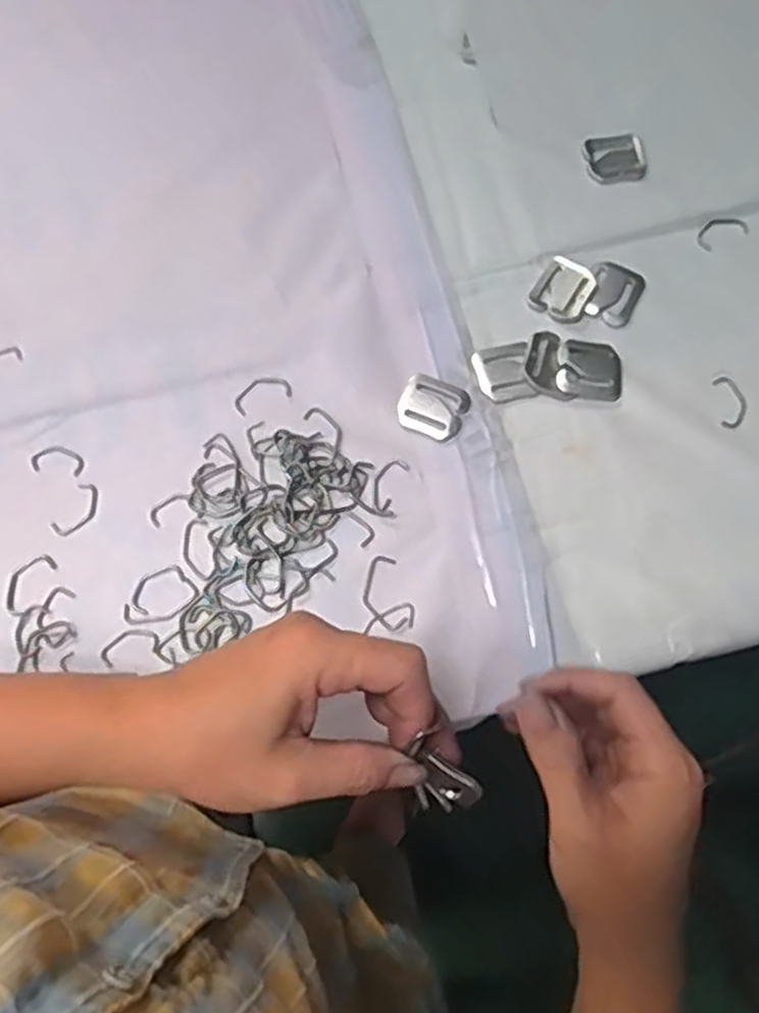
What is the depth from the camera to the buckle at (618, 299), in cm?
50.1
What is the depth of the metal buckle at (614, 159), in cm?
52.9
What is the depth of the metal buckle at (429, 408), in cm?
48.2
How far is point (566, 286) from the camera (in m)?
0.500
